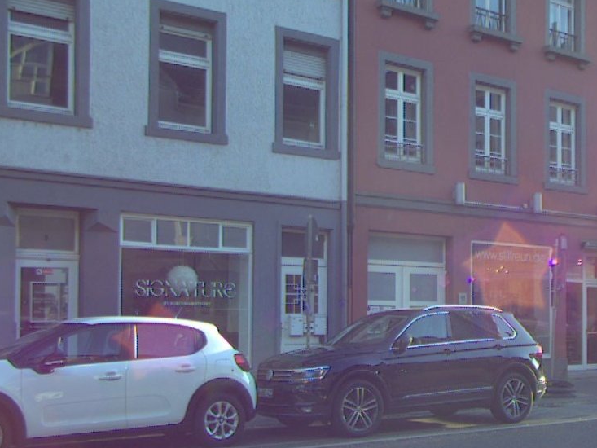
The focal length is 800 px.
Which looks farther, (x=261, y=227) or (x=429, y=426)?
(x=261, y=227)

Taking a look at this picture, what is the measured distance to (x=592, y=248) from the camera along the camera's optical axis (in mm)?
19725

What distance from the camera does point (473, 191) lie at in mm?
17225

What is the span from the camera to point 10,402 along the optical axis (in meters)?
8.40

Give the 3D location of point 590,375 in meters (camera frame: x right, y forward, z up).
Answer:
(6.65, 17.59, -3.32)

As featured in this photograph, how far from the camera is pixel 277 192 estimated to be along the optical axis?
48.6 ft

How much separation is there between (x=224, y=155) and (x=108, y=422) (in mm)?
6529

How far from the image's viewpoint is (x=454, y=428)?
9971 millimetres

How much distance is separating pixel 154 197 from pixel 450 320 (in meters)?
5.53

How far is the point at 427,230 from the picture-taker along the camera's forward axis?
16.9 meters

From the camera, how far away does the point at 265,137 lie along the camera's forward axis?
14825 millimetres

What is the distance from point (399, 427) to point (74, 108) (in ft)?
23.2

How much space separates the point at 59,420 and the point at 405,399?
14.1 feet

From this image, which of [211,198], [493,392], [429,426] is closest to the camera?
[429,426]

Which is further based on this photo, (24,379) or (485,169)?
(485,169)

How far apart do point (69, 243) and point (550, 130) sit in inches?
509

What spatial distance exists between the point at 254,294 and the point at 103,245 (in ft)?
8.99

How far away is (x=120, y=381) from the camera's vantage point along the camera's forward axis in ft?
28.8

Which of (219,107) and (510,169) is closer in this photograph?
(219,107)

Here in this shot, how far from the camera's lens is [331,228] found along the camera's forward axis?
50.5 ft

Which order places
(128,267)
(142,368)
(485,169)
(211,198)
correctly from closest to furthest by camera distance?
(142,368) → (211,198) → (485,169) → (128,267)

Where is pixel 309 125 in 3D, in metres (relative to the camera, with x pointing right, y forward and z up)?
(0.24, 16.54, 1.90)

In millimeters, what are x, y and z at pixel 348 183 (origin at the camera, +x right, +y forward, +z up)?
(968, 15513, 743)
